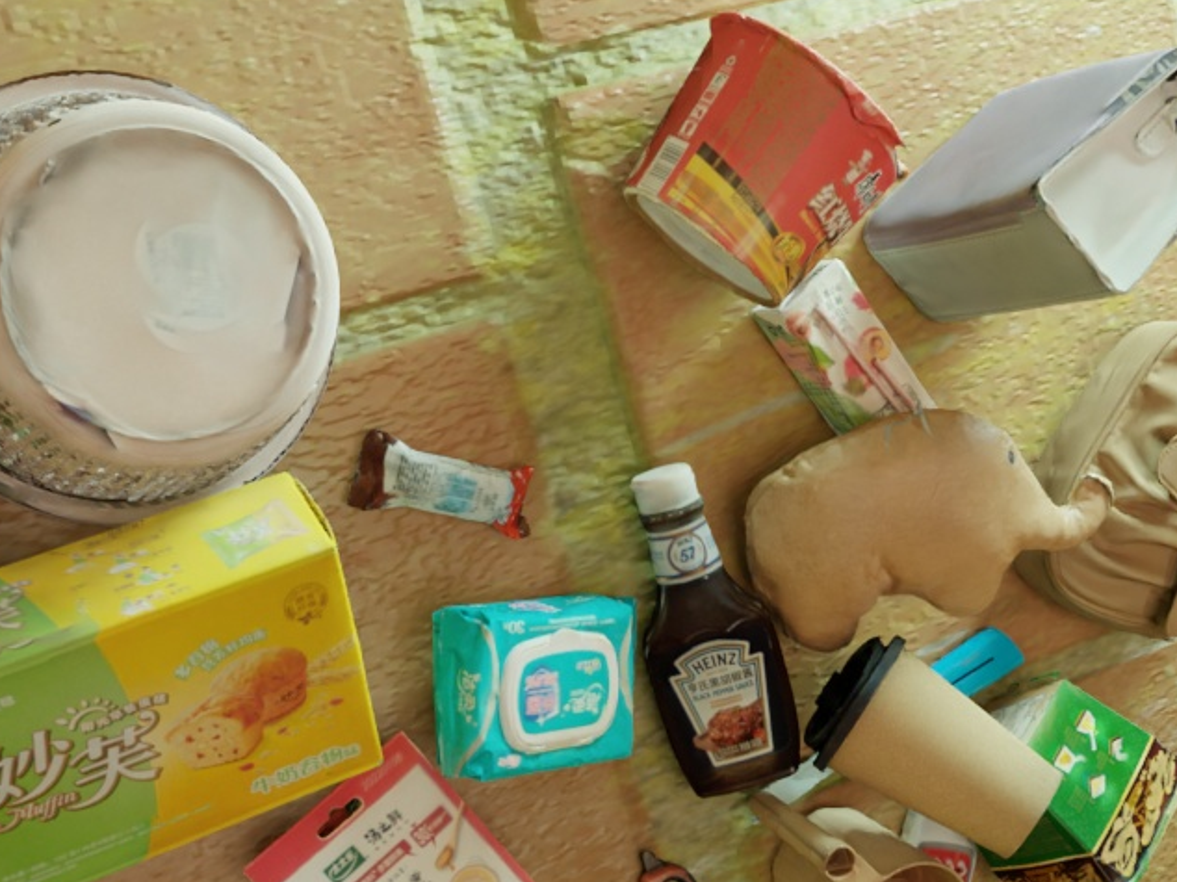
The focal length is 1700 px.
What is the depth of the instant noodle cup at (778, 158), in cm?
93.9
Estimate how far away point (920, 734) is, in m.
0.952
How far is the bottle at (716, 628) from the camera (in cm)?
99.9
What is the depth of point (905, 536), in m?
0.964
